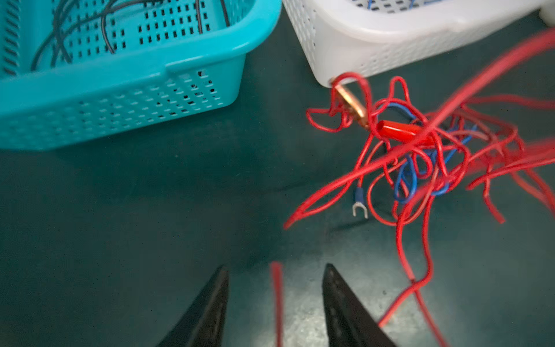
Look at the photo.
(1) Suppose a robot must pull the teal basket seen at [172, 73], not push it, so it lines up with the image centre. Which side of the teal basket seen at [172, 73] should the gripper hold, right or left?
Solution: right
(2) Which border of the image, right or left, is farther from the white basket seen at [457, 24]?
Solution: left
